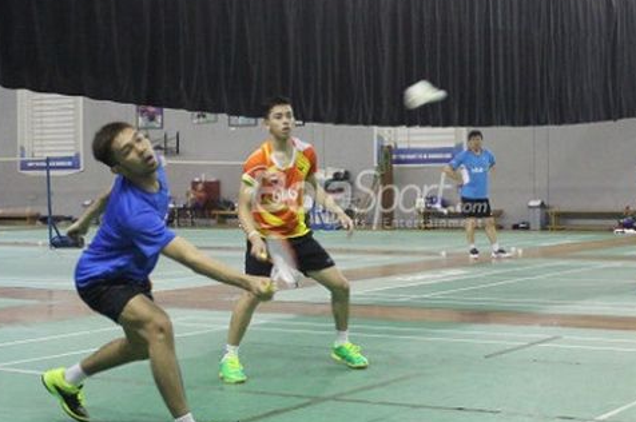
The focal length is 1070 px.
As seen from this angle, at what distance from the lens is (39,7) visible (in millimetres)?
9138

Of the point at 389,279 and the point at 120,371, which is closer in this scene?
the point at 120,371

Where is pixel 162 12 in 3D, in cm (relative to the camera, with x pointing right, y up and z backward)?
(-148, 189, -1028)

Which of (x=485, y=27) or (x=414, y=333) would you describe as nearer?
(x=414, y=333)

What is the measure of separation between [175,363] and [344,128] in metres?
28.7

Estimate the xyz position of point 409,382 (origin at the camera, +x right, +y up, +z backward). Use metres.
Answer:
(0.66, -1.23, -7.62)

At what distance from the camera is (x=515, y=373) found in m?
7.87

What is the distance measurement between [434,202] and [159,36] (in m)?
22.0

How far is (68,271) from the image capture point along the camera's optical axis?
17984 mm

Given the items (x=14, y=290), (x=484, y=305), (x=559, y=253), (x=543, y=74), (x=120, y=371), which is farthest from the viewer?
(x=559, y=253)

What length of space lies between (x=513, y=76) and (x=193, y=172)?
22.1 metres

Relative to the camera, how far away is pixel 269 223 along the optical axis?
816 cm

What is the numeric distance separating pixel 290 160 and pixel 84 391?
227 cm

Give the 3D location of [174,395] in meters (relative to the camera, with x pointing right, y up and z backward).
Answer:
(-0.76, -0.98, -5.65)

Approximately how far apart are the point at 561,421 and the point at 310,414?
60.2 inches

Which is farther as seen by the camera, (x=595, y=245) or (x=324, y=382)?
(x=595, y=245)

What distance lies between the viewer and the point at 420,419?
20.8ft

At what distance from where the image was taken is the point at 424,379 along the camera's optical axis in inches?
303

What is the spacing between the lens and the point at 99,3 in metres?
9.67

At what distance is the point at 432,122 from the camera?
14.3 meters

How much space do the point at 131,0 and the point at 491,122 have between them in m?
7.26

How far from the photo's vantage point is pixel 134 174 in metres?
5.81

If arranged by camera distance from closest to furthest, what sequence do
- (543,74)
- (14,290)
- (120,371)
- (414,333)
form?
(120,371), (414,333), (14,290), (543,74)
